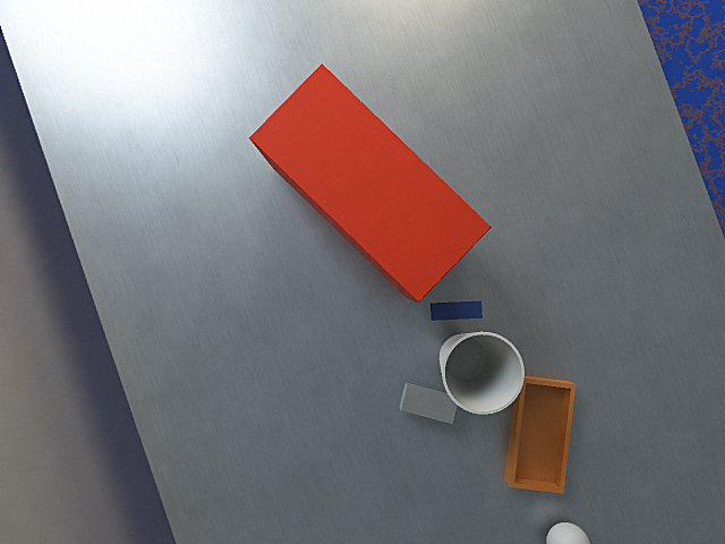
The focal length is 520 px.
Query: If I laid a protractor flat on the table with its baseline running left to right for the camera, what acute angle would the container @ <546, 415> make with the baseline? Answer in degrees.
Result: 83
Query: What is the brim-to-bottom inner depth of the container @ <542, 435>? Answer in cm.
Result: 2
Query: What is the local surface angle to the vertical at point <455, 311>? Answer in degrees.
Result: 90
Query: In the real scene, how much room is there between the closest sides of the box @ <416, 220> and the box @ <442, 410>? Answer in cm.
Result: 11
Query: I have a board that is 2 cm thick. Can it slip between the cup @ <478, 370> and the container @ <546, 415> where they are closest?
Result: Yes
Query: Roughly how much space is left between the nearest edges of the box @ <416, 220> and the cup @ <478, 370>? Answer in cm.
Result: 6
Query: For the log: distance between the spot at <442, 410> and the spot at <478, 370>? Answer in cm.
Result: 7
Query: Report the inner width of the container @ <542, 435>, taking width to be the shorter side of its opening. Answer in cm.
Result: 5
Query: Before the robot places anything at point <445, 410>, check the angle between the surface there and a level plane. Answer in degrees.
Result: 0
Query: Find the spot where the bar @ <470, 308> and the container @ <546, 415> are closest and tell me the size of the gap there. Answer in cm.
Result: 8
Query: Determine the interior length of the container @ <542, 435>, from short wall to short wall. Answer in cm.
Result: 12
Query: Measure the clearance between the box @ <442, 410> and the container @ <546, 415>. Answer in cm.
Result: 7
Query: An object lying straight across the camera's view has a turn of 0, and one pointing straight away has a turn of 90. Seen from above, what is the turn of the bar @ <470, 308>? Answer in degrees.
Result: 3
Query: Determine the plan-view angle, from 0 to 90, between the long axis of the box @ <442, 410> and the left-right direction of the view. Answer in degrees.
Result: 15
